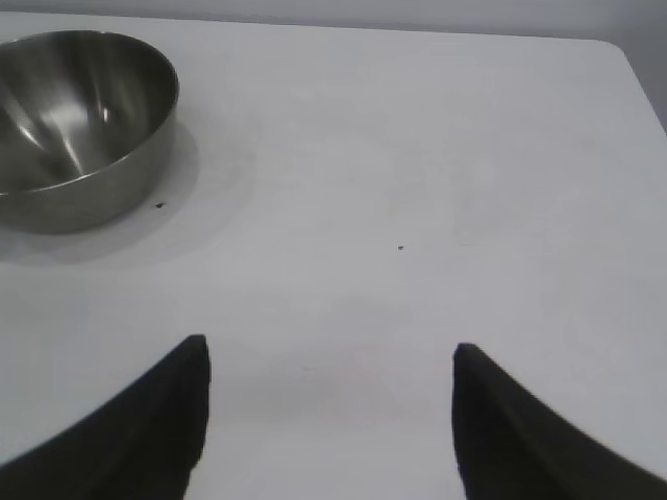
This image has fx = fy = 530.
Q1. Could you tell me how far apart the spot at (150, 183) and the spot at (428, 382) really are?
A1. Approximately 0.250 metres.

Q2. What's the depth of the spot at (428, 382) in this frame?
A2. About 0.336 metres from the camera.

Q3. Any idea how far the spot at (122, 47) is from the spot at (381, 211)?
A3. About 0.245 metres, straight-line.

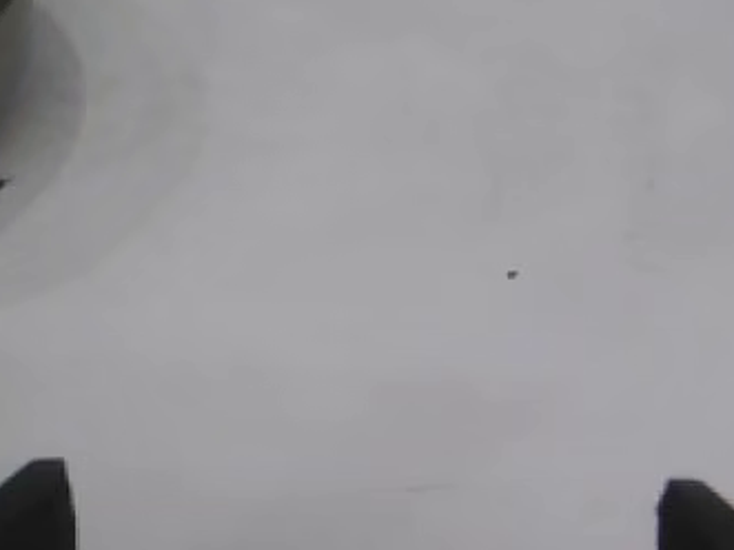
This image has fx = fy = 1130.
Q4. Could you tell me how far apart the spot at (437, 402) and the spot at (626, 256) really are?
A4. Approximately 0.101 metres.

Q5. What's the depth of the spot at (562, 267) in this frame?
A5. About 0.435 metres from the camera.

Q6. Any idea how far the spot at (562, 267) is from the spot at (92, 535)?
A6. About 0.196 metres, straight-line.

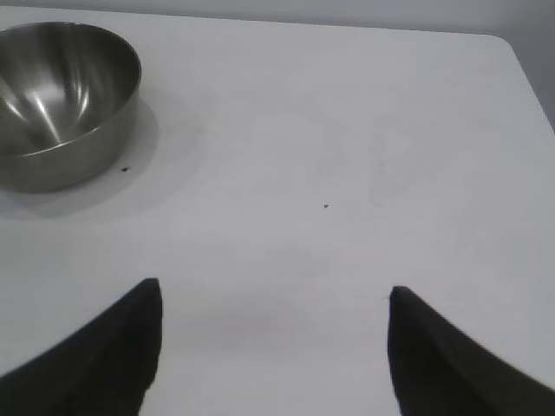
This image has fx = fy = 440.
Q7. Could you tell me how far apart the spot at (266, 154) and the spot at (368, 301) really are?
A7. Approximately 0.195 metres.

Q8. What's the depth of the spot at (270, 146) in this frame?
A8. About 0.489 metres from the camera.

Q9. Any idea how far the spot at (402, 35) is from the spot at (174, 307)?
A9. About 0.506 metres, straight-line.

